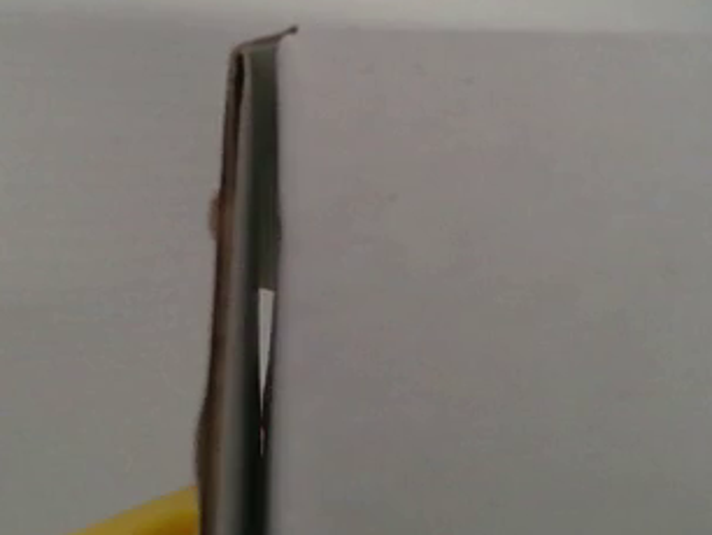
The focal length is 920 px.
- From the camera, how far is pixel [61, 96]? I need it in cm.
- about 20.3 cm
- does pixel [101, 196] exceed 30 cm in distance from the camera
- no
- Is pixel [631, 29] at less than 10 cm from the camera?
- no
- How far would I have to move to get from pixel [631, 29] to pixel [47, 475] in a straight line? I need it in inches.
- about 8.7 in
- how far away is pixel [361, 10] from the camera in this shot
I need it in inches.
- about 9.8 in
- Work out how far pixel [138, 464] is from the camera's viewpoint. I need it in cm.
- about 18.4 cm
